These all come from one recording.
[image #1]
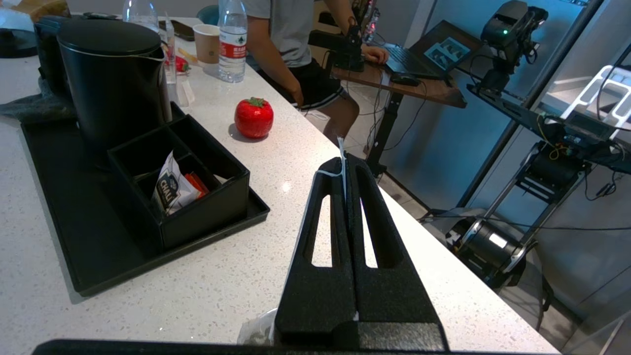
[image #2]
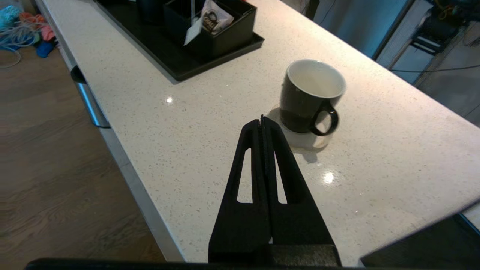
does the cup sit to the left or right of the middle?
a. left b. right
b. right

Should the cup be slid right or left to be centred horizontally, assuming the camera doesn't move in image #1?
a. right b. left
a. right

